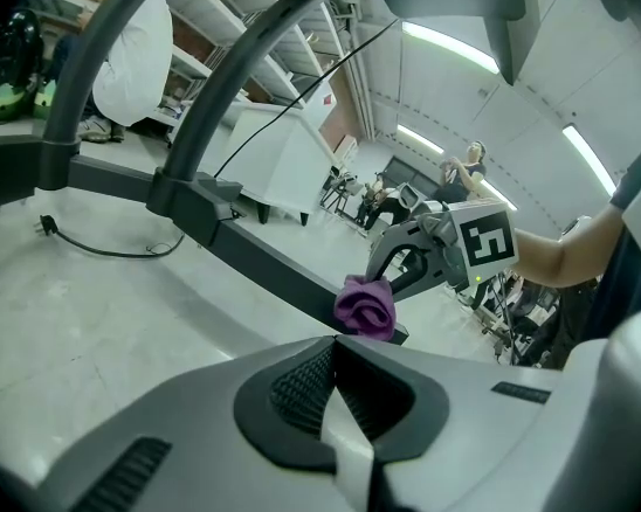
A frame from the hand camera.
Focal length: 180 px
The distance from the camera to the cloth at (367, 309) comes out to 19.7cm.
The distance between the lens and the spot at pixel (433, 177) is 443.4cm.
The estimated depth of the spot at pixel (213, 150) from the camera is 67.9cm.
